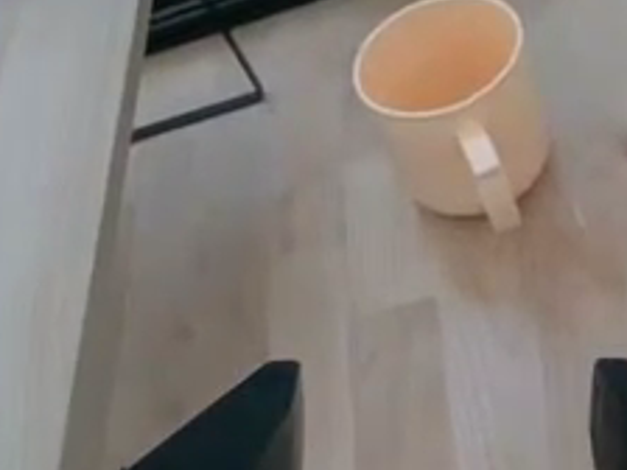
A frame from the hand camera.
Which of the surface at [197, 85] and the surface at [113, 118] is at the greater distance from the camera?

the surface at [197, 85]

Which is farther out, the surface at [292, 395] or the surface at [211, 169]?

the surface at [211, 169]

The surface at [197, 85] to the surface at [253, 415], how far?

0.589 metres

camera to the surface at [26, 426] distance pls

0.316 metres

Of the surface at [228, 253] and the surface at [253, 415], which has the smaller depth?

the surface at [253, 415]

How far off is the surface at [228, 253] from the surface at [113, 118]?

0.152 metres

